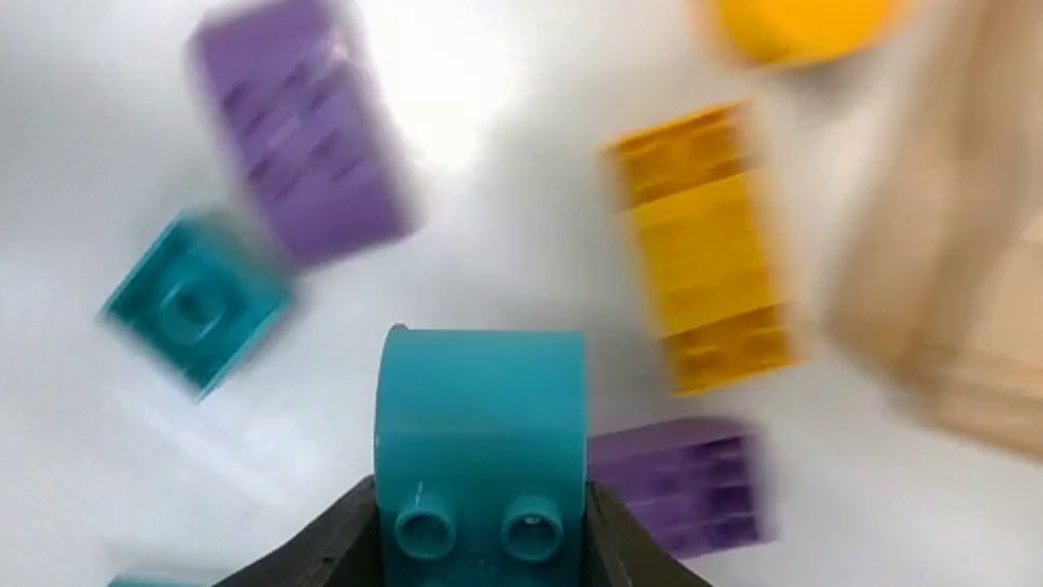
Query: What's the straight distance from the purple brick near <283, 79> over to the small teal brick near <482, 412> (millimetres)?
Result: Around 99 millimetres.
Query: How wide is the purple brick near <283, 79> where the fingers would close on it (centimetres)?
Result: I'd estimate 3 centimetres.
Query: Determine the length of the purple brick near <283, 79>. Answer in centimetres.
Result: Approximately 6 centimetres.
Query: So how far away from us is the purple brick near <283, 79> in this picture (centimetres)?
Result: 18 centimetres or so.
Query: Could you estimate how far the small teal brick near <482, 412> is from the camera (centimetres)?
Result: It's roughly 12 centimetres from the lens.
